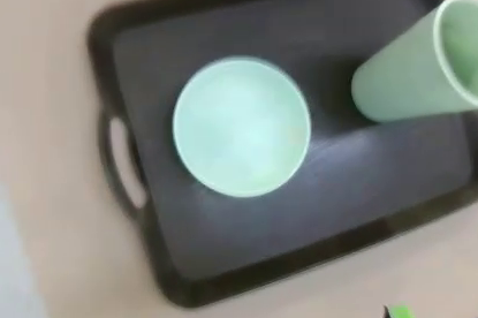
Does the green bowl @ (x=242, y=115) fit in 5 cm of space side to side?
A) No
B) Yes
A

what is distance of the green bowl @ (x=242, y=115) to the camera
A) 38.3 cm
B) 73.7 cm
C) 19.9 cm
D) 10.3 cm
A

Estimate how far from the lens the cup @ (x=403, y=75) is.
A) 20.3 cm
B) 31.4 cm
B

